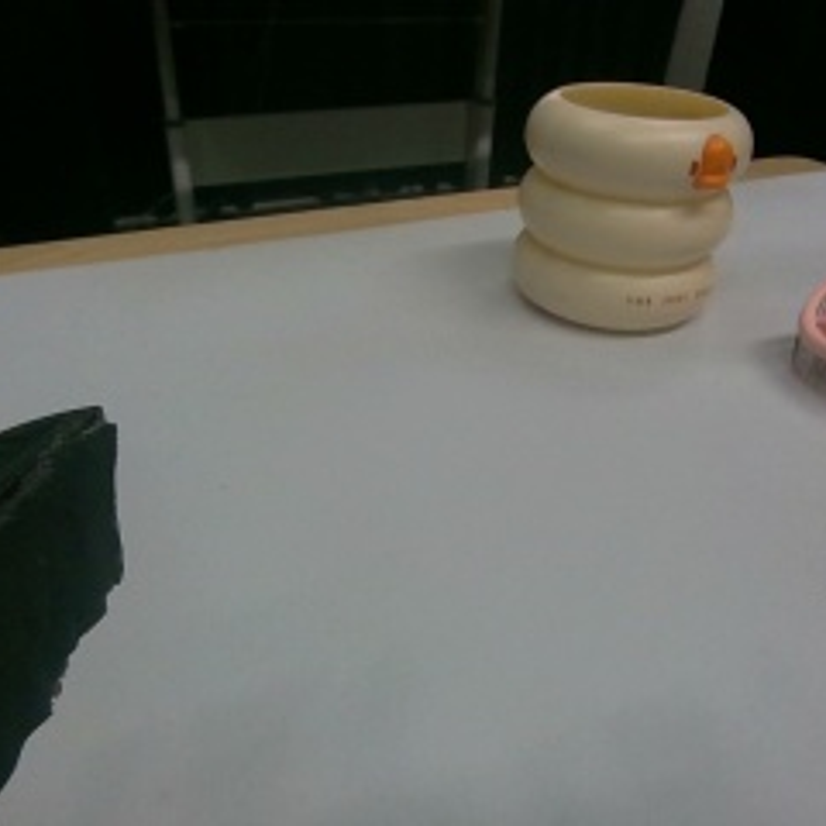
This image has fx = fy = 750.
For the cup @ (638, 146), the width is 98 millimetres.
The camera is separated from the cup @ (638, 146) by 313 millimetres.
